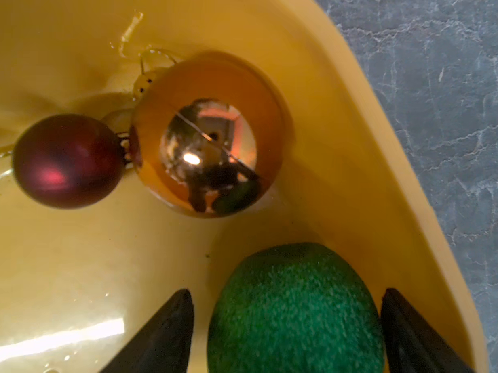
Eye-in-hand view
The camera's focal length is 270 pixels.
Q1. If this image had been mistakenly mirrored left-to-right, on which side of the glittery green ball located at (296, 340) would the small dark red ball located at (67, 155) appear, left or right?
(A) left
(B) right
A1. (B)

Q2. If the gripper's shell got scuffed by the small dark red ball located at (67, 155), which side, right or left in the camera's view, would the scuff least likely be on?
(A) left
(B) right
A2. (B)

